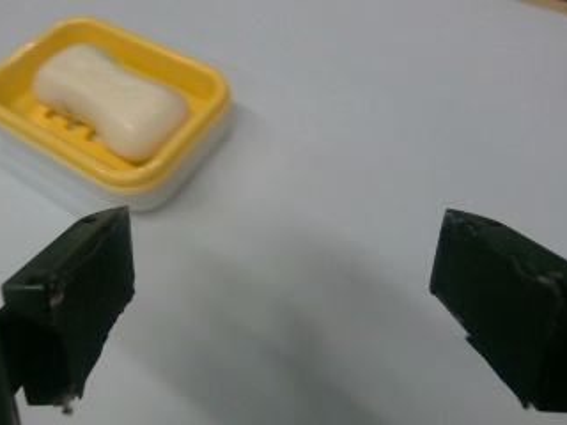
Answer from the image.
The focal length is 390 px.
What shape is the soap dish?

Rectangular

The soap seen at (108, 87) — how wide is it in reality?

approx. 1.5 inches

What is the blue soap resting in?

The soap is white, in a yellow dish

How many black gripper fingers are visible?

Two fingers

